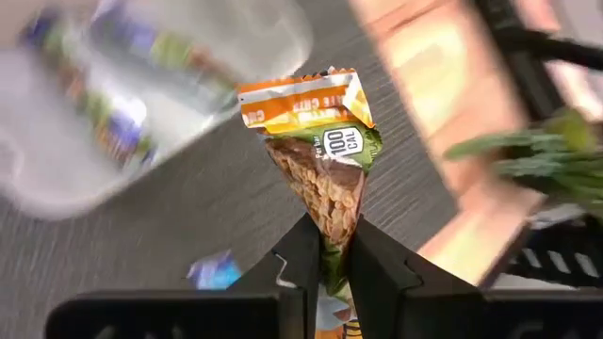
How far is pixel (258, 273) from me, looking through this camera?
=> 64 millimeters
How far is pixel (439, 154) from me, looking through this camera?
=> 368 millimeters
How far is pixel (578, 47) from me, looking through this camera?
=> 364 millimeters
